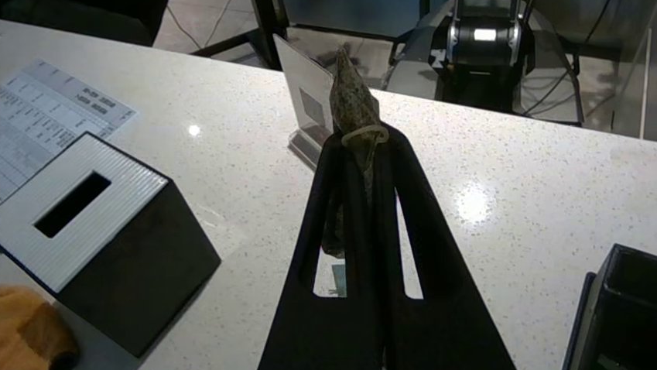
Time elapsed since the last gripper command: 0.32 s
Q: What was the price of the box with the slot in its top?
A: The photo cannot show that.
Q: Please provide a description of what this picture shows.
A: Black gripper fingers extend over a pale speckled surface, on which there are a box with a dark slot in its top, a printed sheet and a black object at the right edge, with a tiled floor beyond.
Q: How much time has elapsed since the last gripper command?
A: 0.32 s
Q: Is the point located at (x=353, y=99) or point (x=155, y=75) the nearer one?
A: the point located at (x=353, y=99)
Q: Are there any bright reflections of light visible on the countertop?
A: Yes, bright spots of glare.
